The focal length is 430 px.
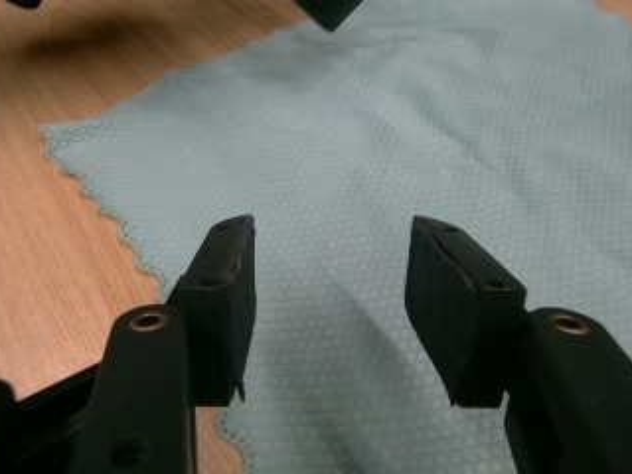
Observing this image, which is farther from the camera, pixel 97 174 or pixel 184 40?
pixel 184 40

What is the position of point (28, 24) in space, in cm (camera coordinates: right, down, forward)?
(-15.2, -11.3, 21.9)

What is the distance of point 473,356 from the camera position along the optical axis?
73mm

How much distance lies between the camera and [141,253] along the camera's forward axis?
0.136m

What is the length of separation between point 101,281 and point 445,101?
0.487 feet

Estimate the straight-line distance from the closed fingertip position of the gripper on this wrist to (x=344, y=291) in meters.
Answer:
0.019

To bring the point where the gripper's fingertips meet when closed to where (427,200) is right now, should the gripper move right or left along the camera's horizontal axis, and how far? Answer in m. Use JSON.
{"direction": "right", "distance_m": 0.034}

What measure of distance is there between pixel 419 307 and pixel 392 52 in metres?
0.151

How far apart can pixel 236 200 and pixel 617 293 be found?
0.121m

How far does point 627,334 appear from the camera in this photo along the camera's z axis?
4.77 inches

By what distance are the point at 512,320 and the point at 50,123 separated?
185 mm

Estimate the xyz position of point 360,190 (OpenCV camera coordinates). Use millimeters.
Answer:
(15, -16, 151)

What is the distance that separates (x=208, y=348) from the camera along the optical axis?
0.071 metres

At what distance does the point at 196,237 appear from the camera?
0.460 ft

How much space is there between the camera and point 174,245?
13.8 centimetres

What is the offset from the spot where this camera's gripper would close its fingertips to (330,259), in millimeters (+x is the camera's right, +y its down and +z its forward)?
(1, 1, 22)

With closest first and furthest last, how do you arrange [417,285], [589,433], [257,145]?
[589,433]
[417,285]
[257,145]

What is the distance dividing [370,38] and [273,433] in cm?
18.2

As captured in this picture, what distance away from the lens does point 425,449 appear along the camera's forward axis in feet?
0.342

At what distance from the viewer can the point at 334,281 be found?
0.131 meters

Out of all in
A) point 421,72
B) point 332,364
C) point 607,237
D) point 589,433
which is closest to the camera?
point 589,433

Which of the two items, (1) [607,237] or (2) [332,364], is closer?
(2) [332,364]

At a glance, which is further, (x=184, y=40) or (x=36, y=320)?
(x=184, y=40)

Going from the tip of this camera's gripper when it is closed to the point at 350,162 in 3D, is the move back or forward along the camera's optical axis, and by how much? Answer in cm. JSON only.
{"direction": "forward", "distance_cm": 4.6}

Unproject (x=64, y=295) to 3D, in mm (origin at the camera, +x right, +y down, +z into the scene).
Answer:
(-77, 18, 127)

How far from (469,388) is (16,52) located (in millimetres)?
246

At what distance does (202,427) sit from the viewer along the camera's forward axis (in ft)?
0.350
